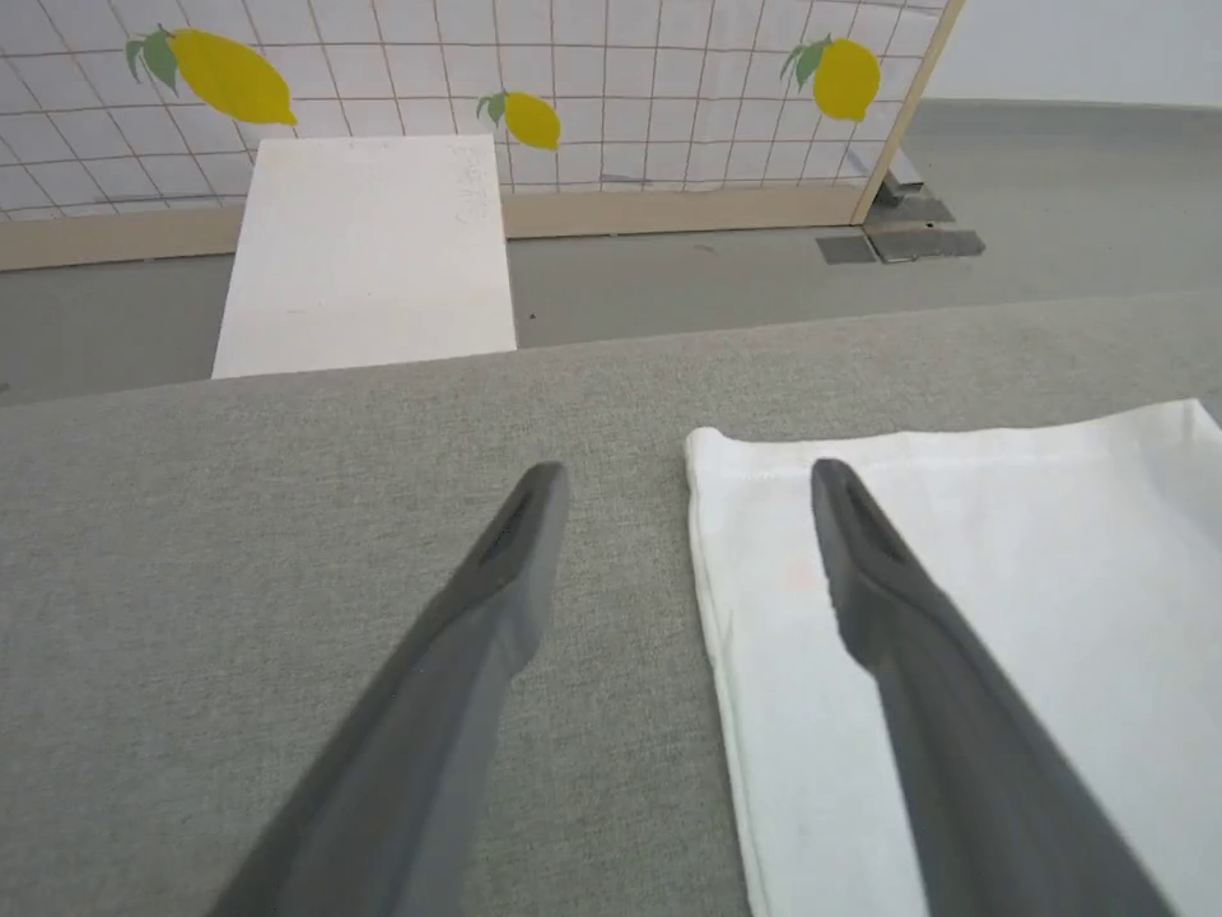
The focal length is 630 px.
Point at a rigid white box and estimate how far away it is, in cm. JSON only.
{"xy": [369, 255], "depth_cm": 52.7}
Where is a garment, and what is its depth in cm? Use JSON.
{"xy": [1068, 638], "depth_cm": 18.9}
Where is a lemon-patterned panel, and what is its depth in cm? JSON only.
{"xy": [624, 77], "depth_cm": 60.7}
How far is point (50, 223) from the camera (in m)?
0.588
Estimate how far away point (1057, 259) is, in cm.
85.9
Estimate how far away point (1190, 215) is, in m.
0.958
